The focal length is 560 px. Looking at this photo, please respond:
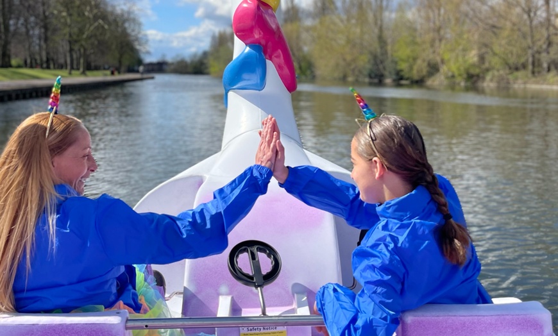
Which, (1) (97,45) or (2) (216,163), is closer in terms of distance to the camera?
(2) (216,163)

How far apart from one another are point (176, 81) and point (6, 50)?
94.9ft

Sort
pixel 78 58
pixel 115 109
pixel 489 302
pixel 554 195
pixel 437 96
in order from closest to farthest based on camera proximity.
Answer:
pixel 489 302, pixel 554 195, pixel 115 109, pixel 437 96, pixel 78 58

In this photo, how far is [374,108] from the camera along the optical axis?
22.8 m

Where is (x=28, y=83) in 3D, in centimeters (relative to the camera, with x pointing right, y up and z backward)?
(-1330, 448, -2986)

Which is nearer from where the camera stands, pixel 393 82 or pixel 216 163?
pixel 216 163

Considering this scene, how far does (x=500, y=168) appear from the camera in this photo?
10438mm

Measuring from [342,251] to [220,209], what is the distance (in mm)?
1683

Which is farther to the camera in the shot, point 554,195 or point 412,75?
point 412,75

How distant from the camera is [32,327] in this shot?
6.11 ft

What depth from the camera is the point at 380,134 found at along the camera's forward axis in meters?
1.92

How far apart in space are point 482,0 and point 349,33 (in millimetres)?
16565

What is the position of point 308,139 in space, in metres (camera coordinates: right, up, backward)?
(0.76, 0.73, -14.41)

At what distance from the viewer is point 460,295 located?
6.43 ft

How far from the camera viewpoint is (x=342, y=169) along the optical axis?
3.58 metres

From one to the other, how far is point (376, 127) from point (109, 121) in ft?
59.8

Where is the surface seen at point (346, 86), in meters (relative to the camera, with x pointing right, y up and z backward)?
(5.17, 6.25, -42.97)

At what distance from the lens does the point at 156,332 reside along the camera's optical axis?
7.61ft

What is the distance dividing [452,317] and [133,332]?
3.89ft

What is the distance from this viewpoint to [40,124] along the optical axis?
2043 mm

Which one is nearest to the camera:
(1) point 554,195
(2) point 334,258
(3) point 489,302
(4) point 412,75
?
(3) point 489,302

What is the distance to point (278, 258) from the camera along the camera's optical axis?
2.89 m

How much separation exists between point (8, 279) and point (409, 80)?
53.0m
